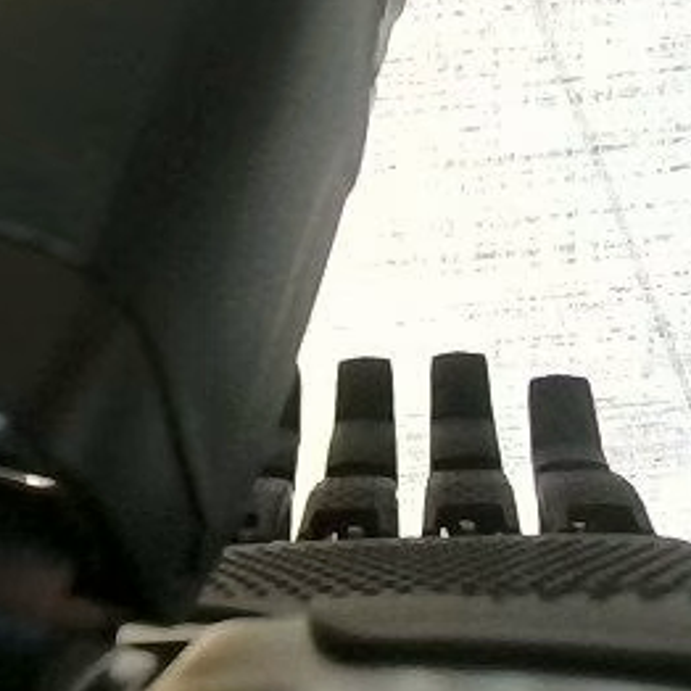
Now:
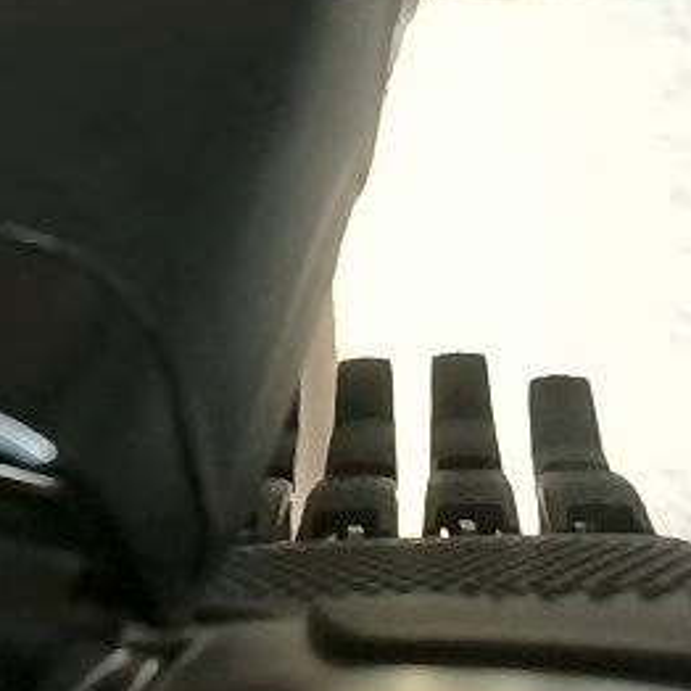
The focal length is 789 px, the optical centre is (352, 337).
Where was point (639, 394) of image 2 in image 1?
[362, 317]
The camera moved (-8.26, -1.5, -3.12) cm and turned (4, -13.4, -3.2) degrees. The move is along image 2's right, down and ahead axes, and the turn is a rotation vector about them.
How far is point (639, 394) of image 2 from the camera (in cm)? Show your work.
Match in image 1: (362, 317)
Lens distortion: small
With the camera's turn undone = (362, 317) rotated by (-4, 13.4, 3.2) degrees = (550, 378)
Shift in x = 550 - 639 = -89 px
Pixels from centre = 550 - 352 = 198 px
Depth = (focal length * move right - pixels from centre * move ahead) / shift = (789 * (-8.26) - 198 * (-3.12)) / (-89) = (-6517.14 - (-617.76)) / (-89) = -5899.38 / (-89) = 66.3 cm
